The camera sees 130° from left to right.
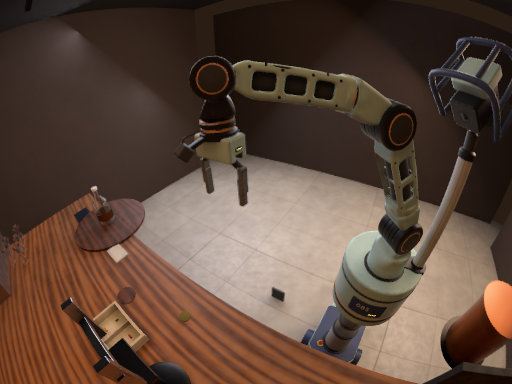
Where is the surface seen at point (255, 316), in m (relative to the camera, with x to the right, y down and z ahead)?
(-0.004, 1.034, 1.680)

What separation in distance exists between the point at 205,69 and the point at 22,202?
292.7 cm

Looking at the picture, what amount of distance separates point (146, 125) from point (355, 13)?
335.5 centimetres

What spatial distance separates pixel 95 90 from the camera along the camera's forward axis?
6.811 feet

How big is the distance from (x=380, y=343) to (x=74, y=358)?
6.541ft

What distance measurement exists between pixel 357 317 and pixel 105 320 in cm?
108.1

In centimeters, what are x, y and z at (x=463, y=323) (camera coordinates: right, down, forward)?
(85.0, 53.8, 52.7)

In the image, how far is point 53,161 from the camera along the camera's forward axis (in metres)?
1.872

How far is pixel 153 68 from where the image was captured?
8.705 ft

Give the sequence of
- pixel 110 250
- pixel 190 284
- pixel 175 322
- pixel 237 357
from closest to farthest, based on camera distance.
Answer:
1. pixel 237 357
2. pixel 175 322
3. pixel 190 284
4. pixel 110 250

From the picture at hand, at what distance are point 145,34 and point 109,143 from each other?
5.229 ft

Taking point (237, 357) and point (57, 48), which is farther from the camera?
point (57, 48)

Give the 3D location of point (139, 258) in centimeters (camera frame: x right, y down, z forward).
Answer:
(-62.8, 35.9, 107.0)

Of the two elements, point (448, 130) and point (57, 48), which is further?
point (448, 130)

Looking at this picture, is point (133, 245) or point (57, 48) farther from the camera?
point (57, 48)

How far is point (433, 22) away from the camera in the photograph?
1.640 m

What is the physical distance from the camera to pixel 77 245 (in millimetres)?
1124

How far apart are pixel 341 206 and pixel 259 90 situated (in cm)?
284.0

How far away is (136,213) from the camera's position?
1375mm

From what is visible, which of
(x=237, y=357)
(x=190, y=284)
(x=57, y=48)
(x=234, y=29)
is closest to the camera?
(x=237, y=357)

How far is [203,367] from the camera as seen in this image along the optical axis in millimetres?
618

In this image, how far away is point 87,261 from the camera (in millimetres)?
1020

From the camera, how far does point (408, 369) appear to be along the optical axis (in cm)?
106.6
